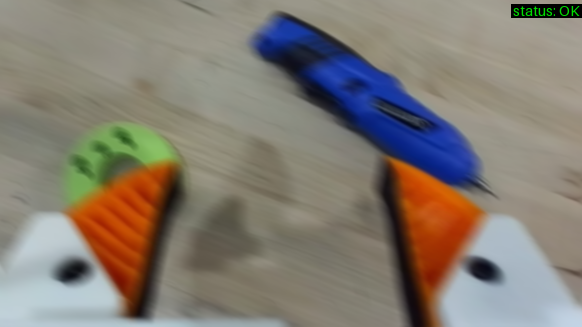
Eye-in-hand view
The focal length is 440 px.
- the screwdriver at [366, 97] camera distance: 298 millimeters.
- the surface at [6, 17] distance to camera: 336 millimeters.
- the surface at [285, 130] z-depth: 336 millimeters.
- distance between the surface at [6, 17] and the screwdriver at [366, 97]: 292 millimeters.
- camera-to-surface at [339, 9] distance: 354 millimeters.
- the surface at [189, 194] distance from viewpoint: 322 millimeters.
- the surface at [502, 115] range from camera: 346 millimeters.
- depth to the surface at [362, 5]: 356 millimeters.
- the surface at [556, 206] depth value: 335 millimeters.
